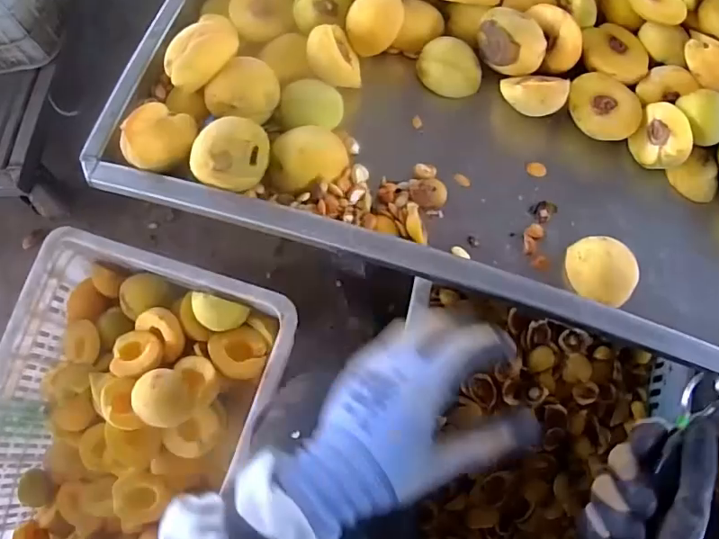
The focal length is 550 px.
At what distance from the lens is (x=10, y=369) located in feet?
2.01

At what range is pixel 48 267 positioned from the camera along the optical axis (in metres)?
0.64

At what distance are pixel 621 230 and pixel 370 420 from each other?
1.091 feet

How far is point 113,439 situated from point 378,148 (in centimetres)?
44.1

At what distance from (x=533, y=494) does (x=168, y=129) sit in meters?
0.58

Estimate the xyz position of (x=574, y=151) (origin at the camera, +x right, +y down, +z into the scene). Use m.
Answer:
(0.218, -0.119, 0.519)

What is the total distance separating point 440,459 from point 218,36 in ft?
1.38

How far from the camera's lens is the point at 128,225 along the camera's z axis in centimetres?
92.5

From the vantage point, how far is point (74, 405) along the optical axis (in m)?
0.61

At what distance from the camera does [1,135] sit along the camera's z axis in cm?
82.4

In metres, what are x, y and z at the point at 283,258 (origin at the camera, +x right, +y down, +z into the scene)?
(-0.127, -0.018, 0.920)

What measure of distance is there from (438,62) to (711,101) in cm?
28.9

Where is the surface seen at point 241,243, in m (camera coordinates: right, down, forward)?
(-0.195, -0.044, 0.906)

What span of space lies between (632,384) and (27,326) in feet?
2.64

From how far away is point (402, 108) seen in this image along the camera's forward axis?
0.54 meters

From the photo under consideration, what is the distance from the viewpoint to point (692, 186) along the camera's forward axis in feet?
1.58

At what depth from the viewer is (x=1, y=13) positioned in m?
0.73

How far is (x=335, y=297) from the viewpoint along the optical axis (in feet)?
3.02
